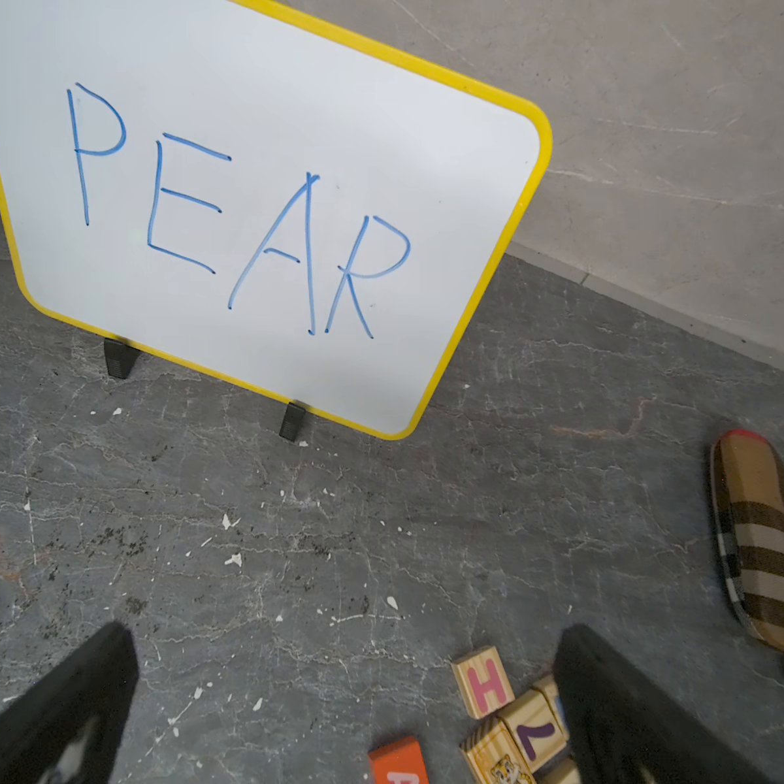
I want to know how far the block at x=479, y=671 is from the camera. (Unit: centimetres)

28.5 cm.

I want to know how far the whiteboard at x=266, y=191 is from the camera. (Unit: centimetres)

24.0 cm.

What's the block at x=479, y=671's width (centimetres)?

3.2 cm.

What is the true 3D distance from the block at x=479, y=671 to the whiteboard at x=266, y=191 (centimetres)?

30.4 cm.

